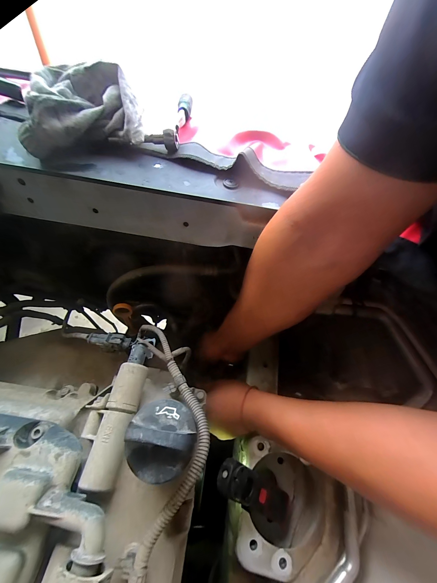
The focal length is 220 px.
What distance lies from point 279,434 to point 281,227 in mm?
243

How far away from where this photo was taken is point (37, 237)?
0.396 metres

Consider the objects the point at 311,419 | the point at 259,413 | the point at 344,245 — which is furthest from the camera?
the point at 259,413

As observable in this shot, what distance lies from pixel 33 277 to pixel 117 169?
1.335 feet

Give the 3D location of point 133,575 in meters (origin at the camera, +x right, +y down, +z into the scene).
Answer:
(-0.060, 0.202, 0.159)

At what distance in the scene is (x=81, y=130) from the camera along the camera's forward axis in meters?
0.244

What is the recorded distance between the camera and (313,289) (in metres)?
0.216

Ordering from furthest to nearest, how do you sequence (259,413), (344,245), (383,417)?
(259,413), (383,417), (344,245)

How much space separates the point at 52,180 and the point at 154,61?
0.574 feet

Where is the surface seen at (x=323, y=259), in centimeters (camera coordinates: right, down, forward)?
(9.1, -2.7, 19.2)

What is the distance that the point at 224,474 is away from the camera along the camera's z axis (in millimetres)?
291

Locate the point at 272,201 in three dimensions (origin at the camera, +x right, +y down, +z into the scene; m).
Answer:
(0.060, -0.101, 0.249)

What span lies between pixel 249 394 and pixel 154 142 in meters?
0.356

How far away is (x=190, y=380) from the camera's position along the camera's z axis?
1.525 feet

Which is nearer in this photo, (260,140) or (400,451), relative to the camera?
(400,451)

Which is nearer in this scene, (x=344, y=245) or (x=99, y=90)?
(x=344, y=245)

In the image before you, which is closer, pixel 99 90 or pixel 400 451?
pixel 400 451

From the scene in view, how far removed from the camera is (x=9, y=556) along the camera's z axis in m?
0.148

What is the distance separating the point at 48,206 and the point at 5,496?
29.9cm

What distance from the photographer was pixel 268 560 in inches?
11.59

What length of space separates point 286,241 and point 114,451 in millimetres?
243

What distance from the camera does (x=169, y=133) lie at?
0.866 ft

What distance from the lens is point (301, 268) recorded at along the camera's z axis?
20.7 centimetres
